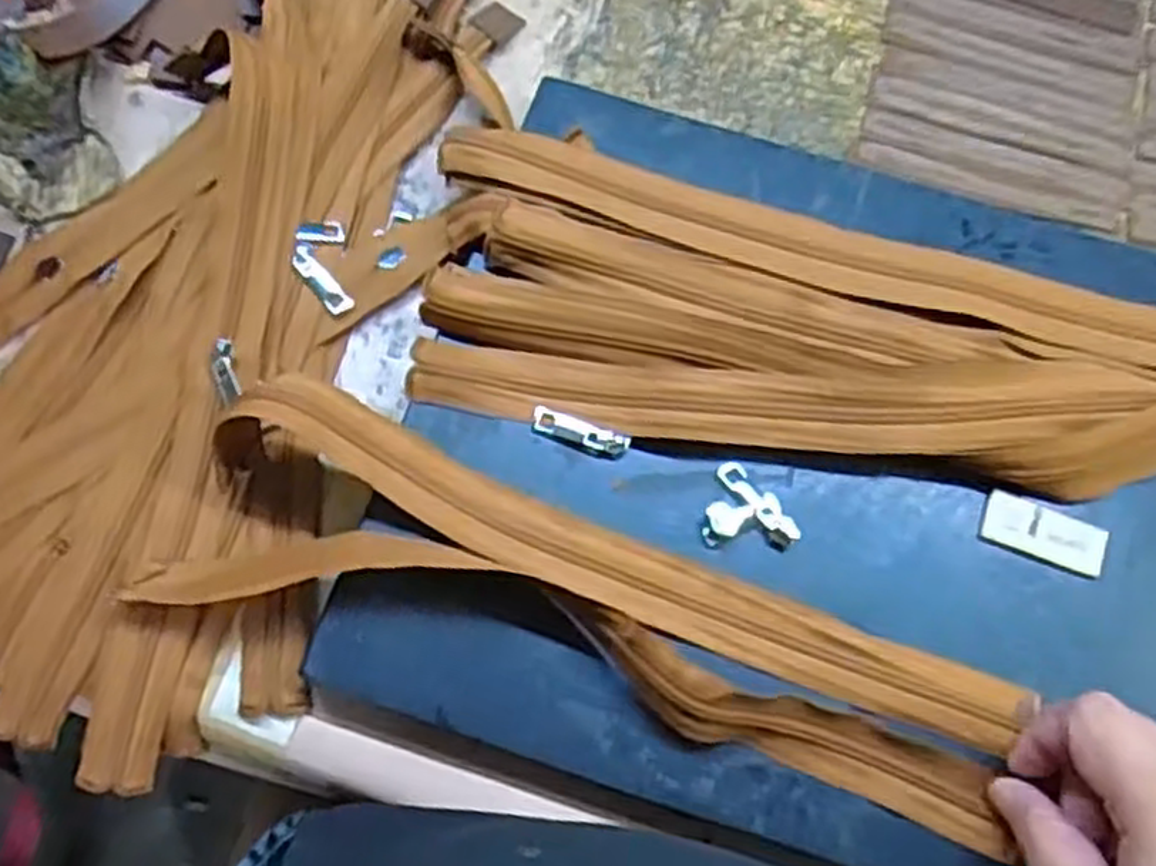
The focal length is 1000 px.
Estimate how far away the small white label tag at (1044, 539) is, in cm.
40.7
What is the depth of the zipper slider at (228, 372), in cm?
43.9
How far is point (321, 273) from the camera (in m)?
0.45
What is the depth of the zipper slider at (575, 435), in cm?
41.9
